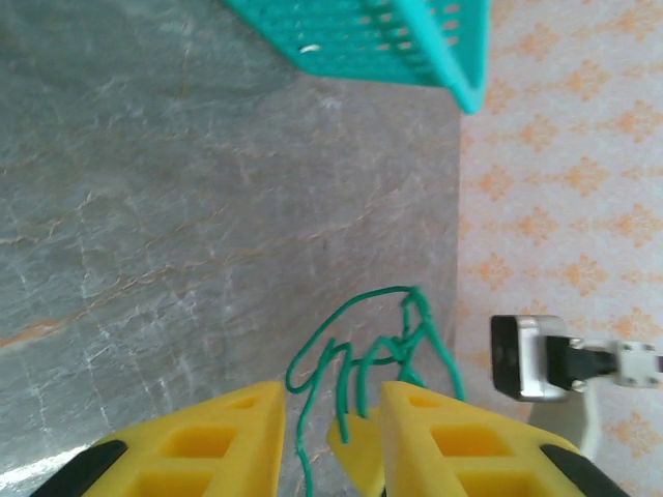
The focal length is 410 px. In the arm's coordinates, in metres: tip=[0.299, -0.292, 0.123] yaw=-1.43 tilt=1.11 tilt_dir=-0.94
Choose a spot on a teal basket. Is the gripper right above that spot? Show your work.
Teal basket: at (307, 33)
Spot straight below the gripper: (77, 344)
Gap right in the image ≈ 0.091 m
Gap up in the image ≈ 0.141 m
Image right, in the arm's axes = (cos(yaw), sin(yaw)) = (cos(-1.43), sin(-1.43)) = (0.140, -0.990)
Image up, in the arm's axes = (-sin(yaw), cos(yaw)) = (0.990, 0.140)
Move = gap right × image right + gap up × image up = 0.091 × (0.140, -0.990) + 0.141 × (0.990, 0.140) = (0.152, -0.070) m
Target = tip + move = (0.299, -0.292) + (0.152, -0.070) = (0.451, -0.362) m
Length of the move = √(0.152² + (-0.070)²) = 0.167 m
Lined up (within 0.02 m)? 0.167 ≥ 0.02, so no
